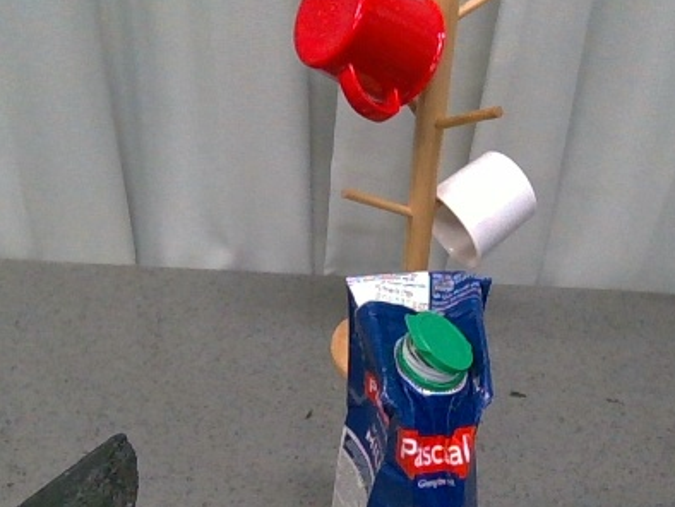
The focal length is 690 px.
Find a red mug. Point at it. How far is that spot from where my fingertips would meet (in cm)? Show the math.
Where the fingertips would meet: pixel (423, 460), depth: about 10.2 cm
Red mug: pixel (372, 33), depth: about 39.9 cm
Ahead = object depth - fingertip depth = 39.9 - 10.2 = 29.7 cm
Right of the fingertips: about 0.0 cm
Down from the fingertips: about -19.6 cm
Straight-line distance = sqrt(ahead^2 + right^2 + down^2) = sqrt(29.7^2 + 0.0^2 + (-19.6)^2) = 35.6 cm
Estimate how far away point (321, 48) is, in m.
0.409
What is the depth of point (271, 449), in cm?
49.7
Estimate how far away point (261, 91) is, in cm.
61.5
